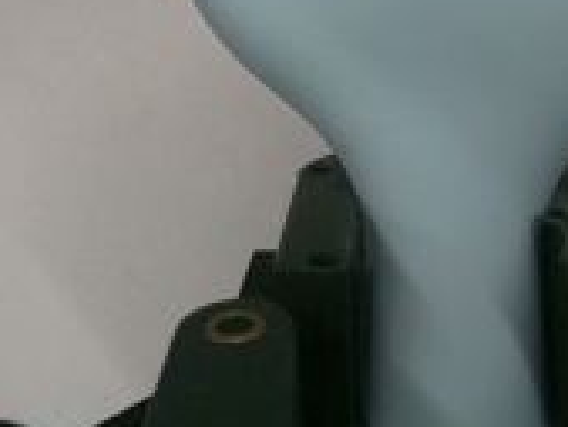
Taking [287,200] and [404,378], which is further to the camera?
[287,200]

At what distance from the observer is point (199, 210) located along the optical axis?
0.188 m

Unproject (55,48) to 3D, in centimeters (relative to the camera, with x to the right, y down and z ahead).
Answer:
(-6.6, -4.9, 22.5)

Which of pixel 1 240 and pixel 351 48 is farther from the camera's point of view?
pixel 1 240

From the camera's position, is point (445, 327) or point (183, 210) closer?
point (445, 327)

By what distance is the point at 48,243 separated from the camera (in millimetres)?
194

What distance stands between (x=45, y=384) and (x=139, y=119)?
7.2cm

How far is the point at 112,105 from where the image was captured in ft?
0.688

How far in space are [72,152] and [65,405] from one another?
68 millimetres

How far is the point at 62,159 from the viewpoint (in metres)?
0.205

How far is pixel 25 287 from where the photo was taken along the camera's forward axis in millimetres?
190

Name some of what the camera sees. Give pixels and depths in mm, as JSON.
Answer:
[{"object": "hairbrush", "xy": [448, 297], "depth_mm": 76}]

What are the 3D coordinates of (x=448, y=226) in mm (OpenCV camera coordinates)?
(17, 1, 75)

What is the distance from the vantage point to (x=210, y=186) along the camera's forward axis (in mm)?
190

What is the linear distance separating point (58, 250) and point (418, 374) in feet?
0.439

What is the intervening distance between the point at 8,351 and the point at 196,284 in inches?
1.84

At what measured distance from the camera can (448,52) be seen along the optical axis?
0.071 m

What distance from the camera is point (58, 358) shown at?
179mm
